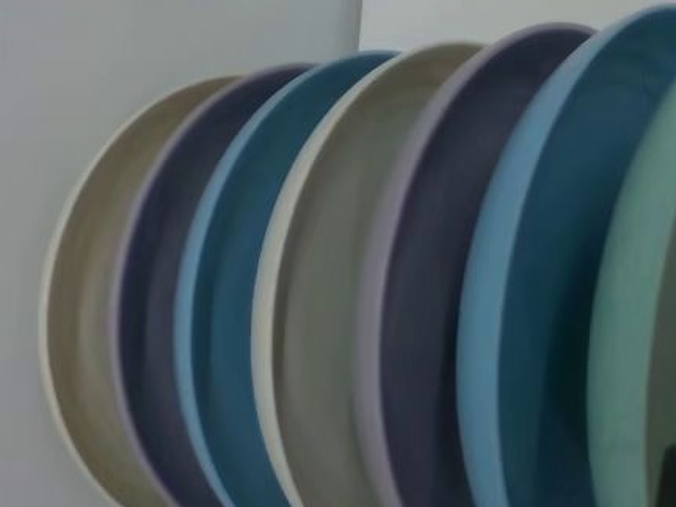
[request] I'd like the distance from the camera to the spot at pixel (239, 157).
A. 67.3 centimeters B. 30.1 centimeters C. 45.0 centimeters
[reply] B
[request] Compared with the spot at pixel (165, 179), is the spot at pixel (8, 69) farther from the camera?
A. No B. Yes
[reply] B
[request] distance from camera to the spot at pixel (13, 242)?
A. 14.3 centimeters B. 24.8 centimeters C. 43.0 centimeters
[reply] C
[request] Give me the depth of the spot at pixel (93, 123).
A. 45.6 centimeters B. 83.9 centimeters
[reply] A
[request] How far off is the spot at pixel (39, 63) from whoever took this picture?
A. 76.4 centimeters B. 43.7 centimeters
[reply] B
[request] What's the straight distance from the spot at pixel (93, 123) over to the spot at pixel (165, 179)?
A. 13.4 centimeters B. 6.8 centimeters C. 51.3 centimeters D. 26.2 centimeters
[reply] A
